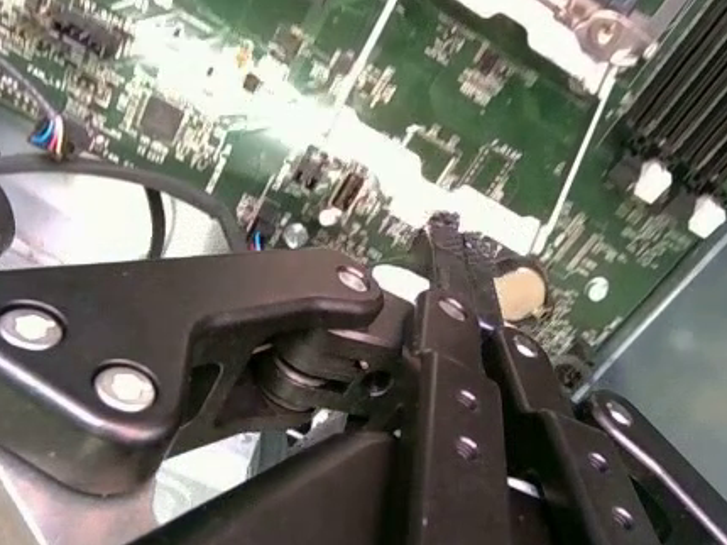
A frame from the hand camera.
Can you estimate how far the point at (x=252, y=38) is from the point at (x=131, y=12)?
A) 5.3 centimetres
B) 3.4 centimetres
B
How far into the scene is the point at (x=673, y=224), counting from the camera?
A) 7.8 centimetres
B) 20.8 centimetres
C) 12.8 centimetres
B
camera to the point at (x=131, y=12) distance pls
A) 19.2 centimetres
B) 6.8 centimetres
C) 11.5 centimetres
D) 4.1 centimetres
A
